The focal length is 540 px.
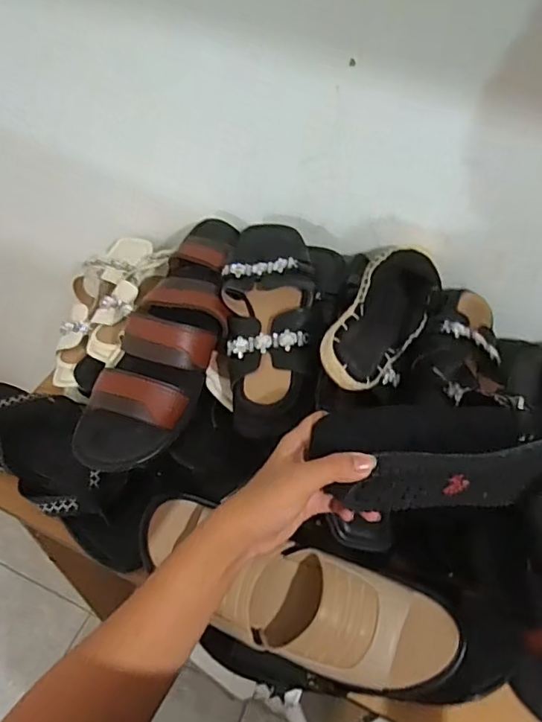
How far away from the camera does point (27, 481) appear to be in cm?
63.9

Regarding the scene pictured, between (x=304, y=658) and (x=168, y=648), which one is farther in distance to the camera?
(x=304, y=658)

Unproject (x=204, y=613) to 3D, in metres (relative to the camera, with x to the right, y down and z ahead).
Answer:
(-0.044, 0.167, 0.356)

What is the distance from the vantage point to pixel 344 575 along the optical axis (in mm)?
479

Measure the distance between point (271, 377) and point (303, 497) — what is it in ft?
0.61

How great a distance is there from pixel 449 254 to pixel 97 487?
49.4cm

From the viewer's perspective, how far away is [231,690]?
102.2 centimetres

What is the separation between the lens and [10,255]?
1.59m

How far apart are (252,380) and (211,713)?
945mm

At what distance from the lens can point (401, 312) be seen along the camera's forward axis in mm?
564

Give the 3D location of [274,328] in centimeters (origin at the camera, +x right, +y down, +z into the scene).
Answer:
(0.3, -3.3, 55.6)

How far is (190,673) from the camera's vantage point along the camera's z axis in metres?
1.17

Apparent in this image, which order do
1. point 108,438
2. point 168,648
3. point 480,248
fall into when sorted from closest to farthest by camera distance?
point 168,648 < point 108,438 < point 480,248

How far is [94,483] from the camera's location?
2.052ft

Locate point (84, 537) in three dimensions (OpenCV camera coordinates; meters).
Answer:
(-0.212, 0.201, 0.613)

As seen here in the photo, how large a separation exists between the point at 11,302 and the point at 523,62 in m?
1.57

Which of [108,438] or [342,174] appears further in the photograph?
[342,174]

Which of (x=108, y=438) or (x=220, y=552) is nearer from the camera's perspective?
(x=220, y=552)

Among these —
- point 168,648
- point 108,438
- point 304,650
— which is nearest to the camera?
point 168,648

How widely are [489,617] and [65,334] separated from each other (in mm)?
598

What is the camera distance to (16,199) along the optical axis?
151.7 cm

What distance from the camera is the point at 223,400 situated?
0.59 m

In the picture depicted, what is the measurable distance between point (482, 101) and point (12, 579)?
4.533 ft
